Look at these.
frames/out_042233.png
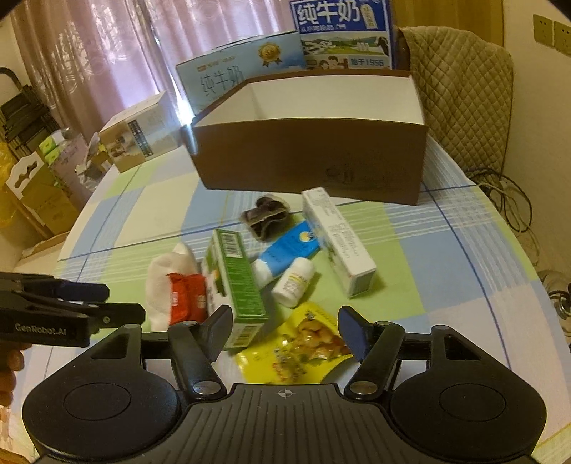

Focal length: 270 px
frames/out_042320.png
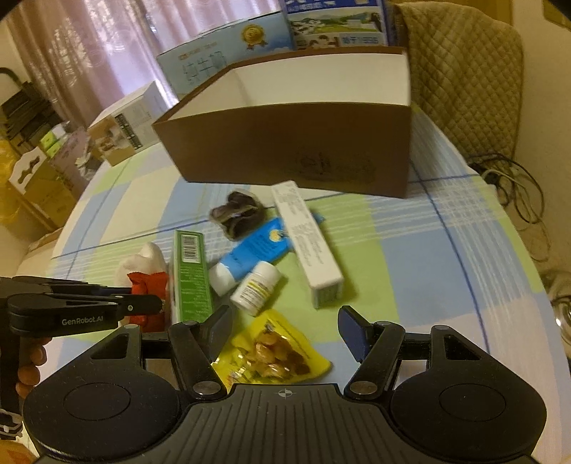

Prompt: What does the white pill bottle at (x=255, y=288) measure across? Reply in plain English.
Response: I'd say 3.0 cm.

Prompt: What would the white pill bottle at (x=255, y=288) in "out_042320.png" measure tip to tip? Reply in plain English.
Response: Around 5.1 cm long.

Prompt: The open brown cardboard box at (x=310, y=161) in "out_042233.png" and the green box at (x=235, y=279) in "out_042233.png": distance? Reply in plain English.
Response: approx 18.4 cm

